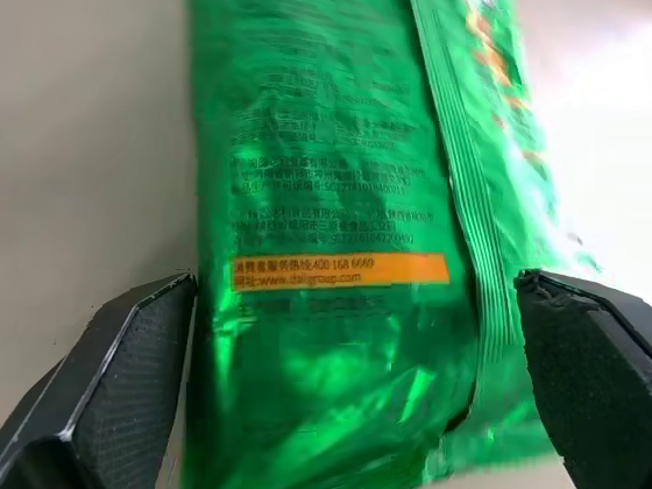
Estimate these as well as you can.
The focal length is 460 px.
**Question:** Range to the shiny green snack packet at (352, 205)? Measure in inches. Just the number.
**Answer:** 3.9

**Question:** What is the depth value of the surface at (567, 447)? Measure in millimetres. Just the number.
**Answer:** 78

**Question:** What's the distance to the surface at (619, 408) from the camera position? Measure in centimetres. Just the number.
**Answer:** 6.6

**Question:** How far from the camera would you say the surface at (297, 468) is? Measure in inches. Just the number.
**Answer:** 3.4

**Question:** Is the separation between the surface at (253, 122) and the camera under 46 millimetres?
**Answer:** No.

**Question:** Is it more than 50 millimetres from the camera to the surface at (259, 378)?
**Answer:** Yes.

